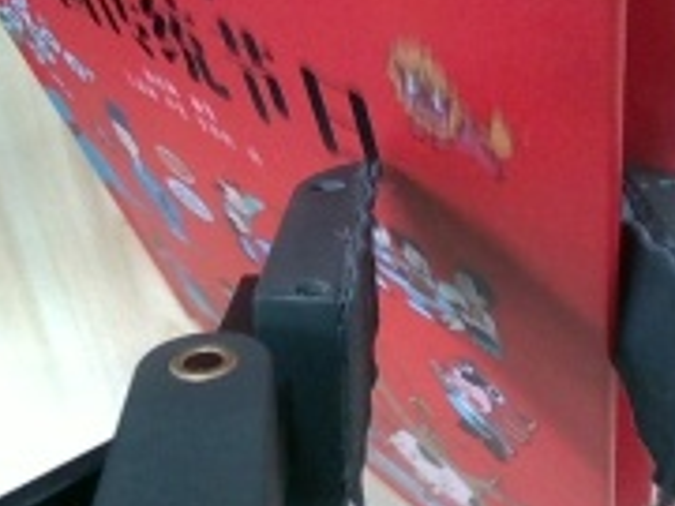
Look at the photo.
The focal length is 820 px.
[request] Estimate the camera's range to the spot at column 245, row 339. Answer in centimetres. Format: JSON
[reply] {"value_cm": 7.1}
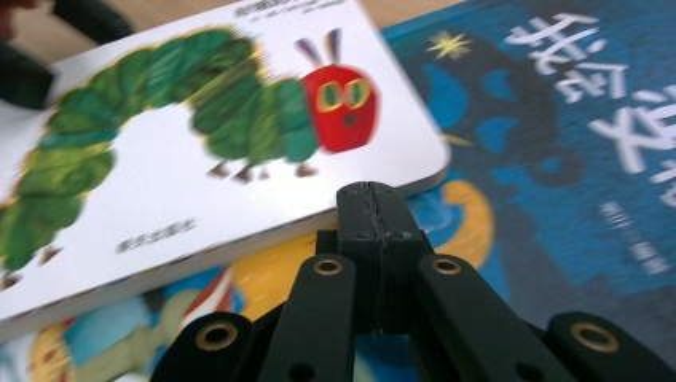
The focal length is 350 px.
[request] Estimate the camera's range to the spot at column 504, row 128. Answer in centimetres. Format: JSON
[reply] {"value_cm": 12.3}
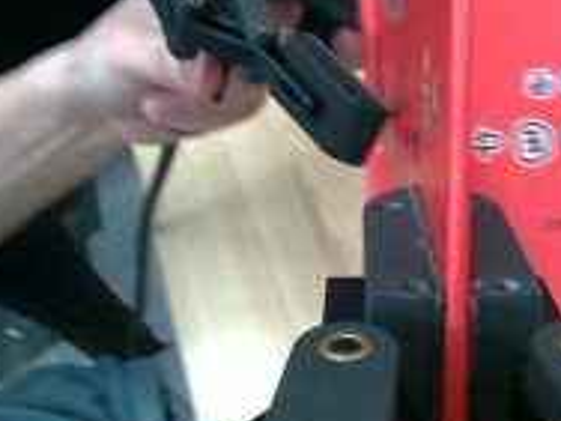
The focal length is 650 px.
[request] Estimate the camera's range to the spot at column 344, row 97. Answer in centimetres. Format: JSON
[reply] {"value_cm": 18.4}
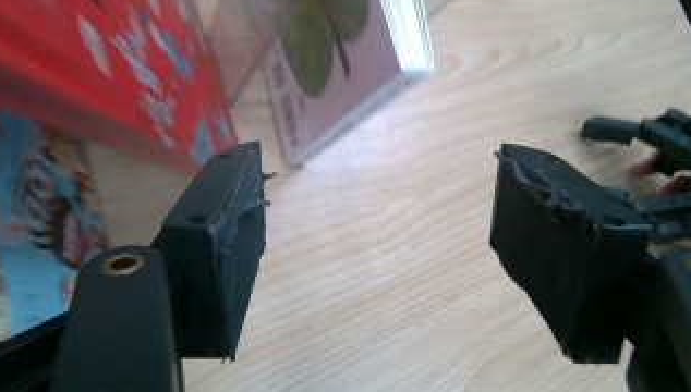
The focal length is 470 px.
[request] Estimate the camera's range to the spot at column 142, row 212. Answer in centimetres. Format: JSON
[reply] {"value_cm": 24.6}
